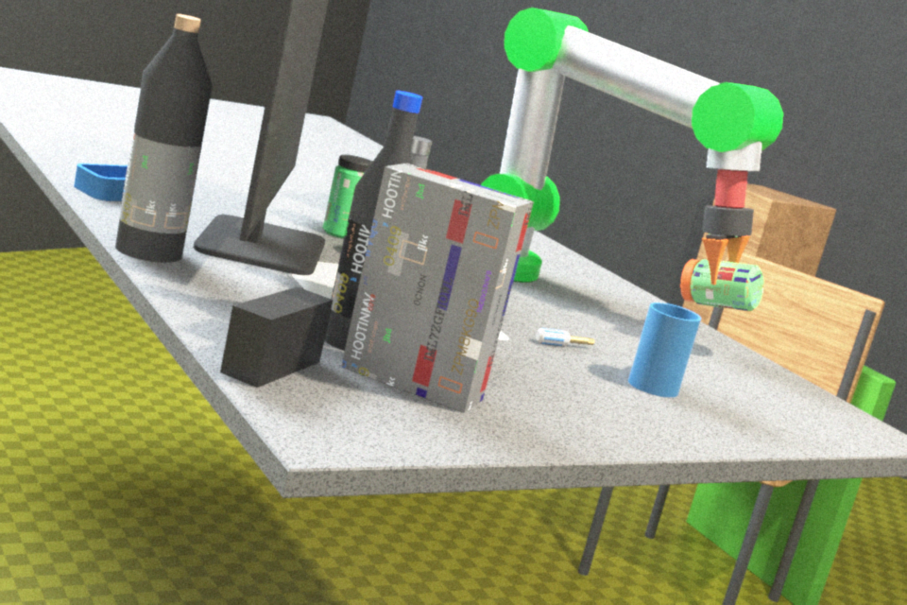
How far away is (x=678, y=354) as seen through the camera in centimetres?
150.5

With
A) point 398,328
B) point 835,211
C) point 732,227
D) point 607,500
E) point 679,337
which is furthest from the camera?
point 835,211

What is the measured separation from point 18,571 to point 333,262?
1219 millimetres

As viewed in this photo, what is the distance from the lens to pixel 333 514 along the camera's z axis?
3100 millimetres

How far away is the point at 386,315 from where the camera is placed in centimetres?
131.8

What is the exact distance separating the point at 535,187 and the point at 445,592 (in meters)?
1.30

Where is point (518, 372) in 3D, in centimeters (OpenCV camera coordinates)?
(7.9, 8.6, 147.8)

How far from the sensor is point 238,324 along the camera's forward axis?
4.042ft

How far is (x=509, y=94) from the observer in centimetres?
525.1

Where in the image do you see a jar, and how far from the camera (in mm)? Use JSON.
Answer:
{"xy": [727, 287], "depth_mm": 1701}

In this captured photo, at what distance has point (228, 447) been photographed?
3338 millimetres

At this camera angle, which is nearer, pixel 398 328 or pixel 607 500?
pixel 398 328

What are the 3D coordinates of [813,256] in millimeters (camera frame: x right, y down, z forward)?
(1340, -170, 4503)

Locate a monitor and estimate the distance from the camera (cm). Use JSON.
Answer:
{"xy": [276, 155], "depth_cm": 162.5}

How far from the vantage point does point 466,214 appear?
1263mm

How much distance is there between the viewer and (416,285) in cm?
129.8

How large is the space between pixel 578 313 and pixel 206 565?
1.30 metres

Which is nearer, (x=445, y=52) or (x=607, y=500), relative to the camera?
(x=607, y=500)

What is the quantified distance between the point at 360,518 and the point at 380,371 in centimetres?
185.2
